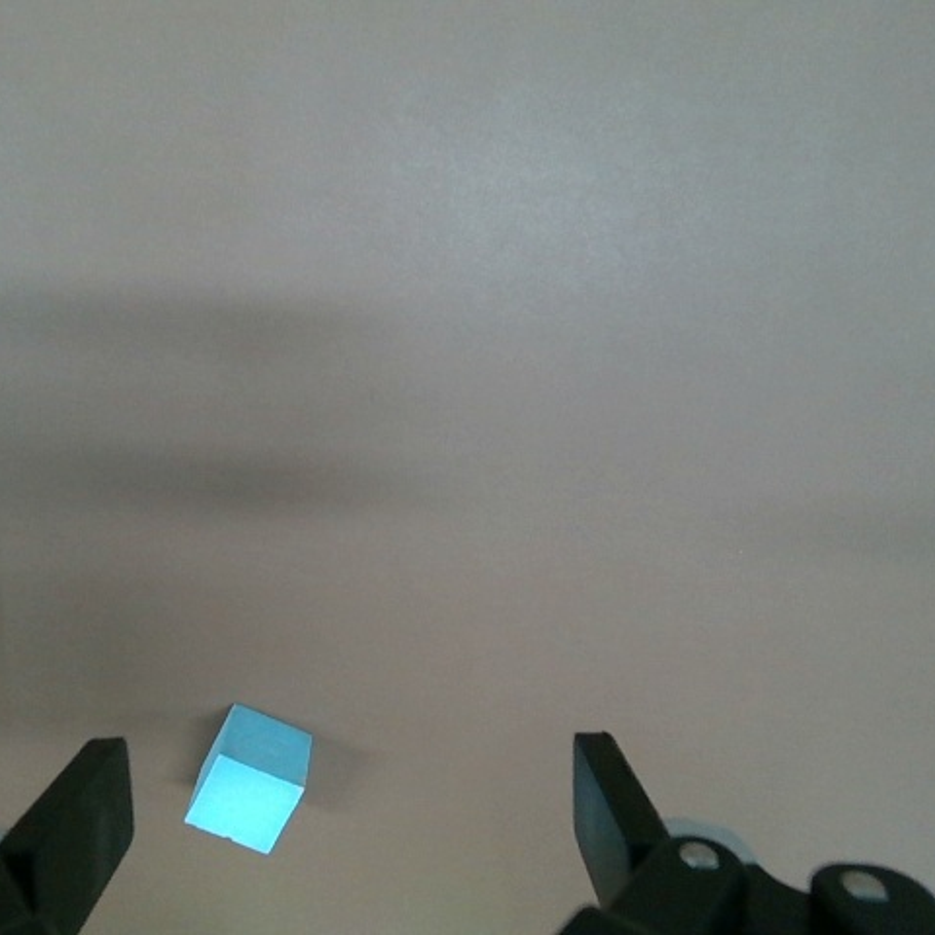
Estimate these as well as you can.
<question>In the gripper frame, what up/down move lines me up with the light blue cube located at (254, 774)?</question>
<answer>down: 0.171 meters</answer>
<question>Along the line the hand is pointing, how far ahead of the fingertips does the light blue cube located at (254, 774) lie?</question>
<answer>0.301 meters</answer>
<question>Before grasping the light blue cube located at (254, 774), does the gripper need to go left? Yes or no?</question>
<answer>yes</answer>
